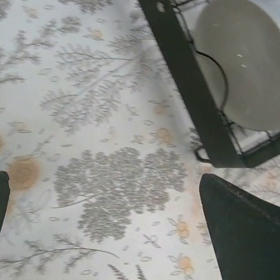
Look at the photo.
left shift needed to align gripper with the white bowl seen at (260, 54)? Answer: No
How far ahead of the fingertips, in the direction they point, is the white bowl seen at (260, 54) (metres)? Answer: 0.128
